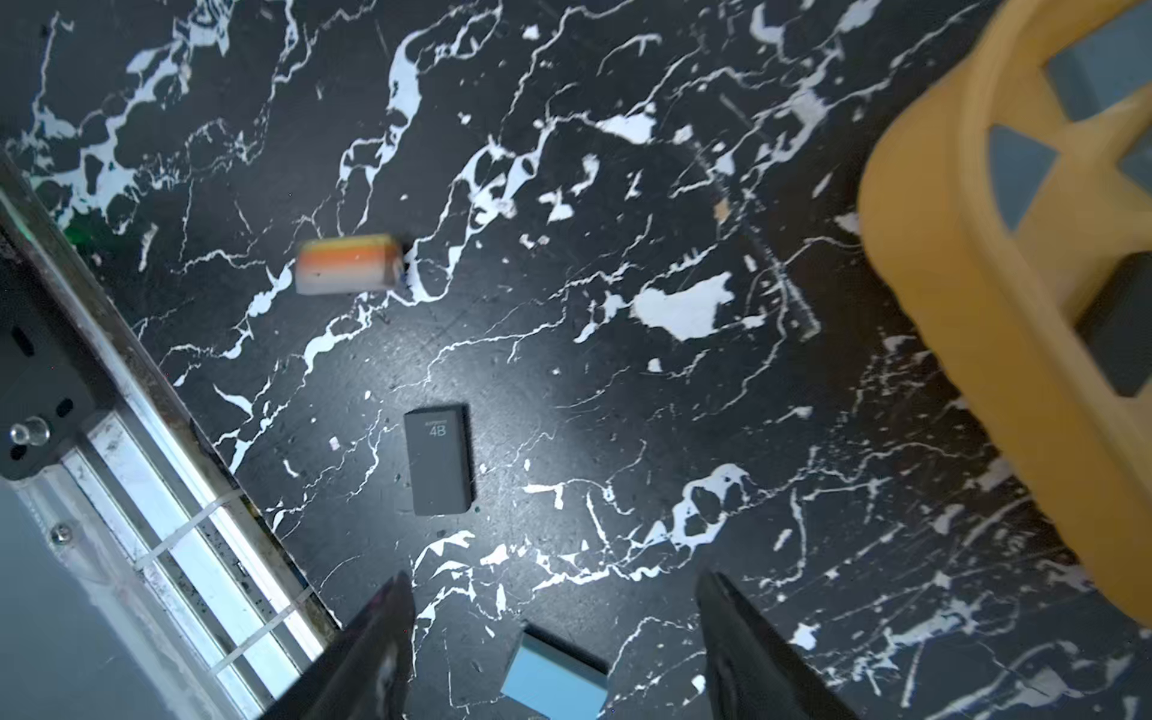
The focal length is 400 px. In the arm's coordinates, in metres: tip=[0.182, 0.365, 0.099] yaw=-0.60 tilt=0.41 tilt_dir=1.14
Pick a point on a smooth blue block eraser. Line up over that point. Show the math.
Smooth blue block eraser: pixel (549, 681)
Going straight down, the gripper lands at: (577, 473)
Gap right in the picture: about -0.011 m
Gap up in the picture: about -0.086 m
Picture right, in the arm's axes = (cos(yaw), sin(yaw)) = (cos(-0.60), sin(-0.60)) = (0.825, -0.565)
Picture up, in the arm's axes = (-sin(yaw), cos(yaw)) = (0.565, 0.825)
Move = gap right * picture right + gap up * picture up = -0.011 * (0.825, -0.565) + (-0.086) * (0.565, 0.825) = (-0.058, -0.065) m
Target = tip + move = (0.182, 0.365) + (-0.058, -0.065) = (0.124, 0.300) m
Distance to move = sqrt((-0.058)^2 + (-0.065)^2) = 0.087 m
Lined up before moving (within 0.02 m)? 0.087 >= 0.02, so no
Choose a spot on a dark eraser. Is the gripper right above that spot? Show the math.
Dark eraser: pixel (434, 426)
Going straight down, the gripper lands at: (577, 473)
Gap right in the picture: about -0.063 m
Gap up in the picture: about 0.020 m
Picture right, in the arm's axes = (cos(yaw), sin(yaw)) = (cos(-0.60), sin(-0.60)) = (0.825, -0.565)
Picture up, in the arm's axes = (-sin(yaw), cos(yaw)) = (0.565, 0.825)
Move = gap right * picture right + gap up * picture up = -0.063 * (0.825, -0.565) + 0.020 * (0.565, 0.825) = (-0.041, 0.052) m
Target = tip + move = (0.182, 0.365) + (-0.041, 0.052) = (0.141, 0.417) m
Distance to move = sqrt((-0.041)^2 + 0.052^2) = 0.066 m
Lined up (within 0.02 m)? 0.066 >= 0.02, so no
